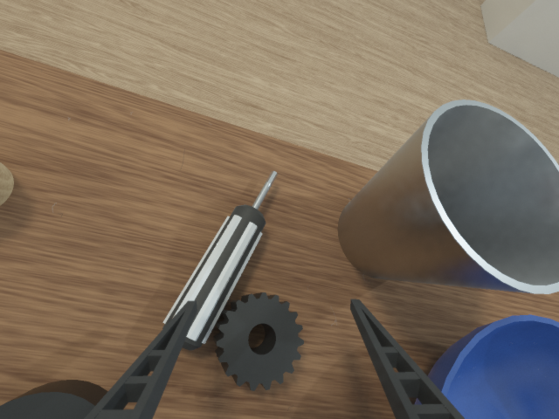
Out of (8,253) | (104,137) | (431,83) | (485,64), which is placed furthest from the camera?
(485,64)

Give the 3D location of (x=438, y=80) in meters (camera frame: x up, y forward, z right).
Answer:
(0.674, 1.394, 0.834)

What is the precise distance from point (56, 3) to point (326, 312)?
130.5cm

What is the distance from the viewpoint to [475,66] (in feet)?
5.077

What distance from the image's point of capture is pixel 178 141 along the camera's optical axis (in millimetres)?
174

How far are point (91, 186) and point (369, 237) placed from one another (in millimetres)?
158

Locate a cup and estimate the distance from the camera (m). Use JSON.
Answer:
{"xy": [478, 196], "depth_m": 0.158}

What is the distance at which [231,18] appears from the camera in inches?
43.44

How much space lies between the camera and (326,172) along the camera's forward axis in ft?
0.659

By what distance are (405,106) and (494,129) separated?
1287 millimetres

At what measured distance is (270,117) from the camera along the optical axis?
0.997 m

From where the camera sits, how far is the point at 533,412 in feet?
0.572

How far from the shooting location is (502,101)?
59.43 inches

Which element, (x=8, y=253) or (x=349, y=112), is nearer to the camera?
(x=8, y=253)

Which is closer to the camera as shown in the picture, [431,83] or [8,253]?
[8,253]

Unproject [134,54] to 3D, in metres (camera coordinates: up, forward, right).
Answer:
(0.533, 0.915, -0.500)

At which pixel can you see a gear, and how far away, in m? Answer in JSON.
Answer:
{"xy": [272, 344], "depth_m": 0.133}

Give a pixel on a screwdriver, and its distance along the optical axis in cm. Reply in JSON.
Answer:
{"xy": [221, 268], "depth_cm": 13.5}

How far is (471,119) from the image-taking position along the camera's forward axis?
133 millimetres

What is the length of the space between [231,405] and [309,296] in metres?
0.070
